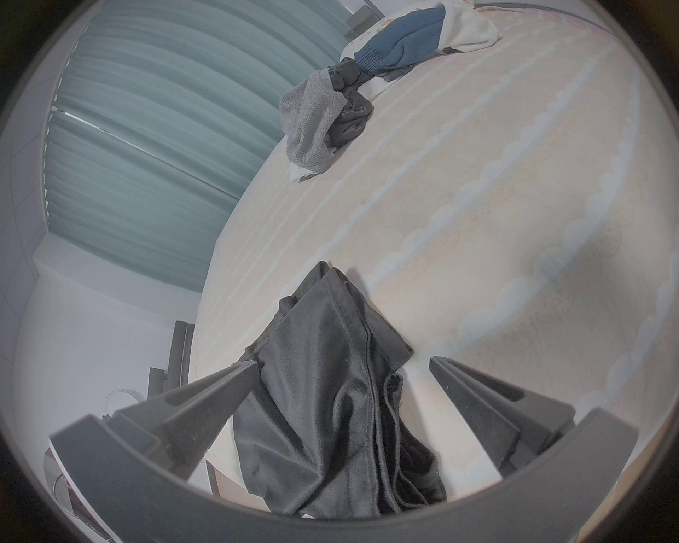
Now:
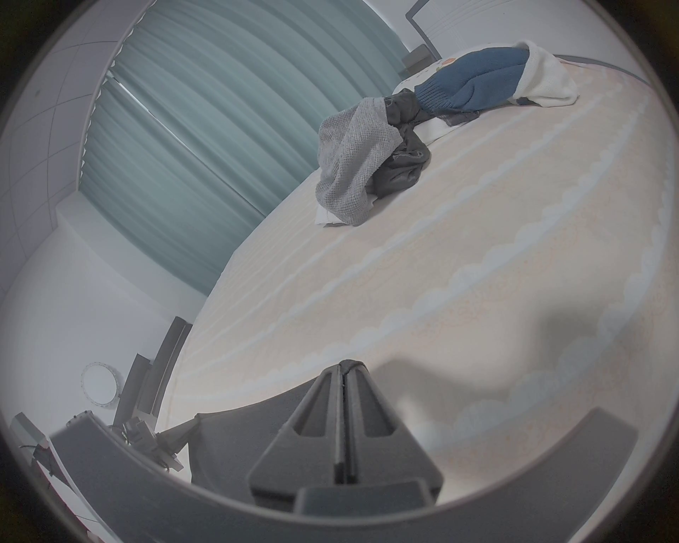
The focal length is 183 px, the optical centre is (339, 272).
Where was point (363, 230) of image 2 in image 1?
[328, 173]
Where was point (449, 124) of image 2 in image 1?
[387, 80]
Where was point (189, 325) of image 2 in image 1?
[191, 324]
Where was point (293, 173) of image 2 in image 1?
[256, 152]
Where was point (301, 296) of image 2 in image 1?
[292, 232]
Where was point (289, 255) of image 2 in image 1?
[274, 213]
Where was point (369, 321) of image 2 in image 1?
[341, 221]
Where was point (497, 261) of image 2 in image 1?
[413, 161]
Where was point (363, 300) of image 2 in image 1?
[336, 212]
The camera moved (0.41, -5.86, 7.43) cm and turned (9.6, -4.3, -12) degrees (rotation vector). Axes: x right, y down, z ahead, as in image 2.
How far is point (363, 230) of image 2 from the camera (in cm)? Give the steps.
Match in image 1: (328, 173)
Lens distortion: too large to triangulate
Estimated depth ≈ 22.6 cm
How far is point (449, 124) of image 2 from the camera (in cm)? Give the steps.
Match in image 1: (387, 80)
Lens distortion: too large to triangulate
Estimated depth ≈ 23.7 cm
